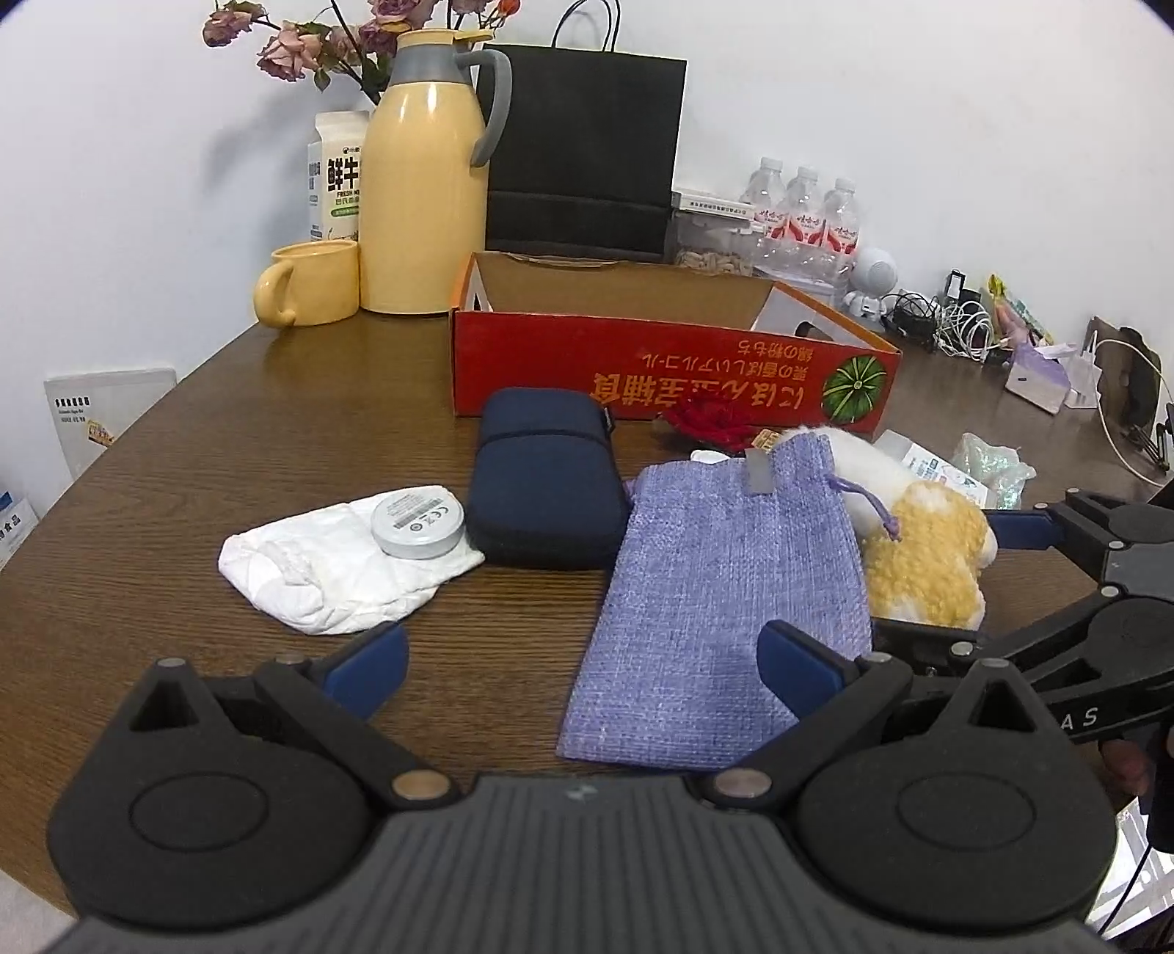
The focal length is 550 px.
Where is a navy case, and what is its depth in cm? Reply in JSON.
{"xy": [547, 478], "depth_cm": 24.6}
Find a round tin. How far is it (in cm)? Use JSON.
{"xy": [417, 523], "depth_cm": 22.1}
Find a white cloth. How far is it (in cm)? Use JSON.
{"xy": [331, 573], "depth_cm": 20.2}
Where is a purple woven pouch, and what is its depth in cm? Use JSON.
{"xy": [705, 595], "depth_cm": 19.0}
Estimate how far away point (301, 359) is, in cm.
41.6
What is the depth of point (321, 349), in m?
0.437
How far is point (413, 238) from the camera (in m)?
0.481
